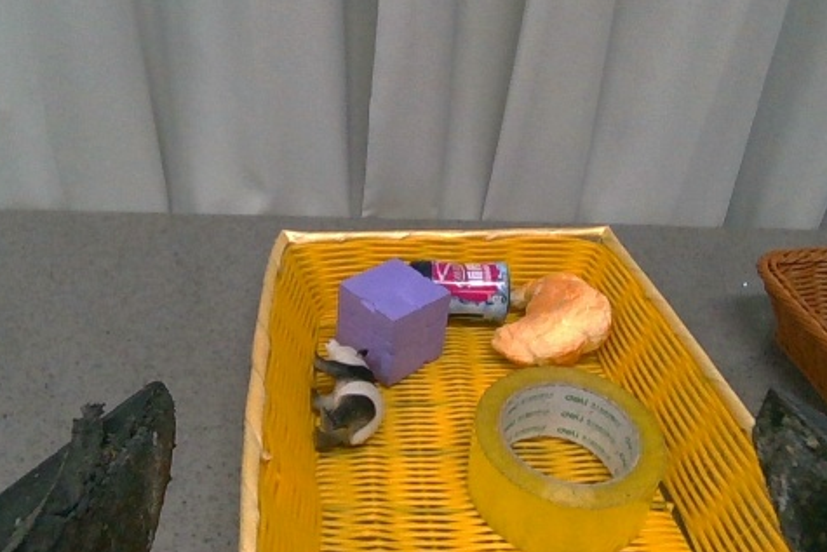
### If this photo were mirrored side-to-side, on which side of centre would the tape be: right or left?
left

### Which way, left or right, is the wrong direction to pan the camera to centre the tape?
left

